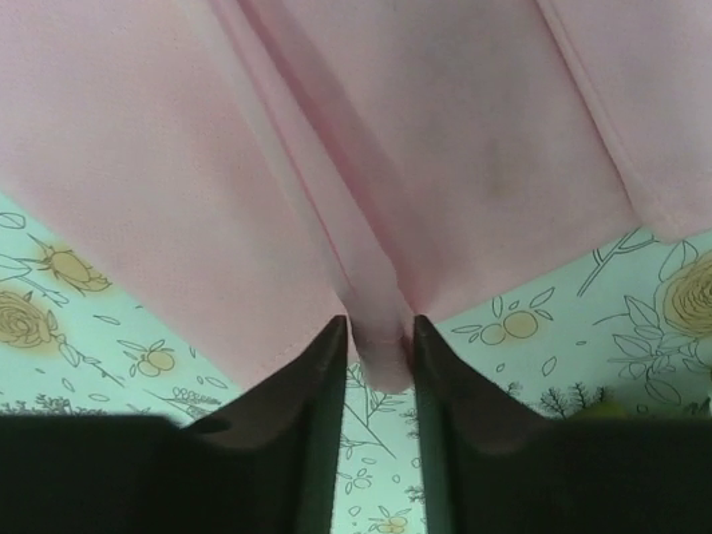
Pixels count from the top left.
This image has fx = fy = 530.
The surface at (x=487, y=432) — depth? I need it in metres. 0.066 m
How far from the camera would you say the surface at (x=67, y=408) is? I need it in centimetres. 21.9 cm
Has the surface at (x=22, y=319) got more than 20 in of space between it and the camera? no
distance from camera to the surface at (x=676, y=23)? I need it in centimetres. 11.8 cm
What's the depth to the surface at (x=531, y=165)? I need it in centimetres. 14.2 cm
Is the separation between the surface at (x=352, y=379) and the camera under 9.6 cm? no
